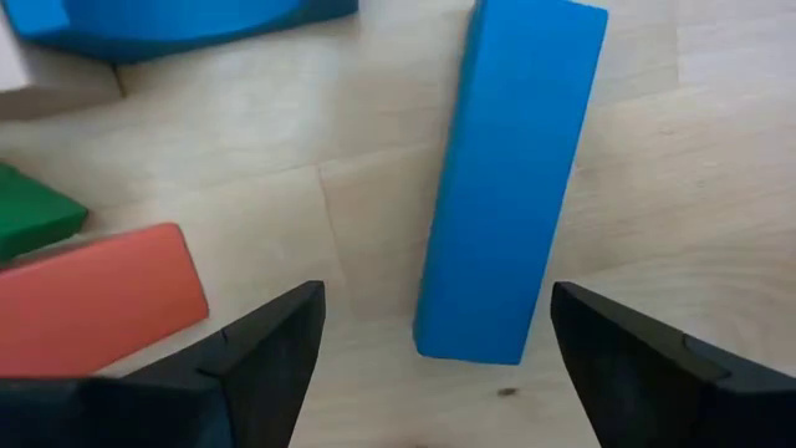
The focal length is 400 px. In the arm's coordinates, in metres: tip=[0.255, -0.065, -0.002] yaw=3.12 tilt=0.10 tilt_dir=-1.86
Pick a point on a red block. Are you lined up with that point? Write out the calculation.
Red block: at (100, 298)
Going straight down, the gripper lands at: (439, 294)
Error right in the picture: about -0.085 m
Error up in the picture: about 0.003 m
Picture right, in the arm's axes = (cos(yaw), sin(yaw)) = (cos(3.12), sin(3.12)) = (-1.000, 0.022)
Picture up, in the arm's axes = (-sin(yaw), cos(yaw)) = (-0.022, -1.000)
Move = error right * picture right + error up * picture up = -0.085 * (-1.000, 0.022) + 0.003 * (-0.022, -1.000) = (0.085, -0.005) m
New position = tip + move = (0.255, -0.065) + (0.085, -0.005) = (0.340, -0.070) m
Distance to move = sqrt(0.085^2 + (-0.005)^2) = 0.085 m
Lined up (within 0.02 m)? 0.085 >= 0.02, so no
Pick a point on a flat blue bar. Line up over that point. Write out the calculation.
Flat blue bar: at (510, 187)
Going straight down, the gripper lands at: (439, 294)
Error right in the picture: about 0.015 m
Error up in the picture: about 0.029 m
Picture right, in the arm's axes = (cos(yaw), sin(yaw)) = (cos(3.12), sin(3.12)) = (-1.000, 0.022)
Picture up, in the arm's axes = (-sin(yaw), cos(yaw)) = (-0.022, -1.000)
Move = error right * picture right + error up * picture up = 0.015 * (-1.000, 0.022) + 0.029 * (-0.022, -1.000) = (-0.016, -0.029) m
New position = tip + move = (0.255, -0.065) + (-0.016, -0.029) = (0.239, -0.094) m
Distance to move = sqrt((-0.016)^2 + (-0.029)^2) = 0.033 m
Lined up already (within 0.02 m)? 0.033 >= 0.02, so no
